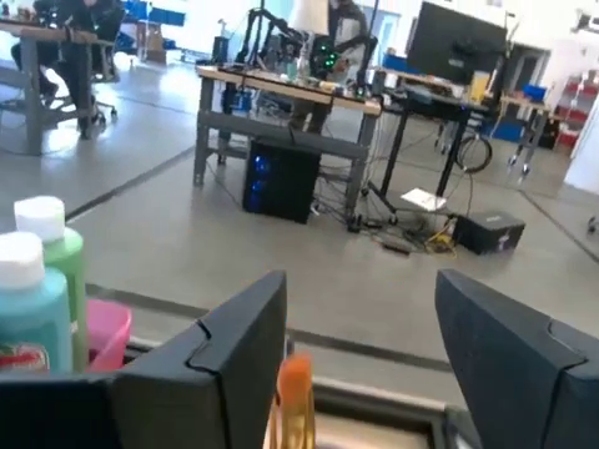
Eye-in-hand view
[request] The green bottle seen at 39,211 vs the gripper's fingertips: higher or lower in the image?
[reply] higher
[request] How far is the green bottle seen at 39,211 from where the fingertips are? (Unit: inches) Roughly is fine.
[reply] 10 inches
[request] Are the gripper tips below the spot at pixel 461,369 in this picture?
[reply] no
